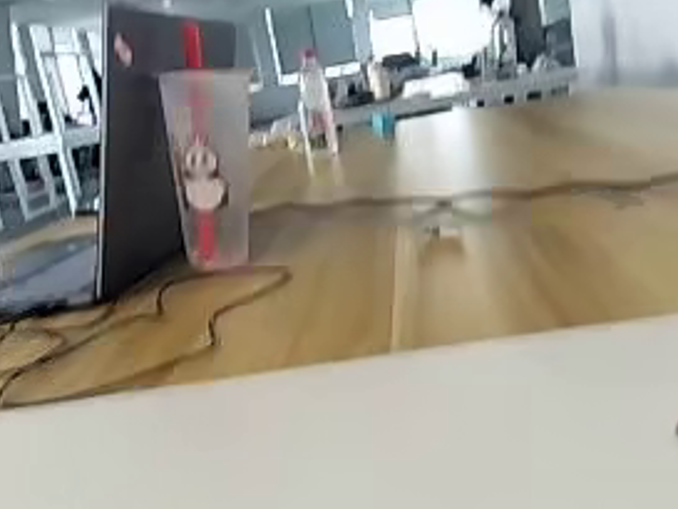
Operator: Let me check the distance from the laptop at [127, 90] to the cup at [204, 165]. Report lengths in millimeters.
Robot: My estimate is 85 millimeters.
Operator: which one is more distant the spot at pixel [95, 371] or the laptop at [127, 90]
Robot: The laptop at [127, 90] is the farther one.
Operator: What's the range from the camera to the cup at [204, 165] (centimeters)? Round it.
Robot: 62 centimeters, roughly.
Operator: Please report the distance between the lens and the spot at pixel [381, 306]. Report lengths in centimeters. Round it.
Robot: 49 centimeters, roughly.
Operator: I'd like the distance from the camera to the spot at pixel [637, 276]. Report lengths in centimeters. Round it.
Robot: That's 46 centimeters.
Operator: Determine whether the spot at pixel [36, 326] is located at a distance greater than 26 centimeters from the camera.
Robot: Yes.
